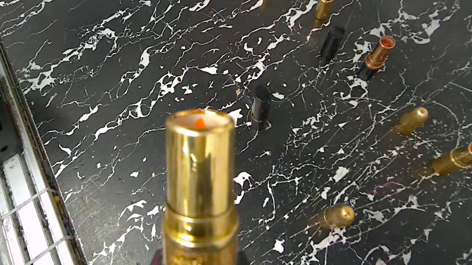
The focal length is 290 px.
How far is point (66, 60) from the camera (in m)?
0.445
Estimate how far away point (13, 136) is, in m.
0.388
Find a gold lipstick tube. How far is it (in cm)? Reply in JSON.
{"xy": [201, 219], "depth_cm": 6.6}
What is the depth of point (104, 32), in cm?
46.0
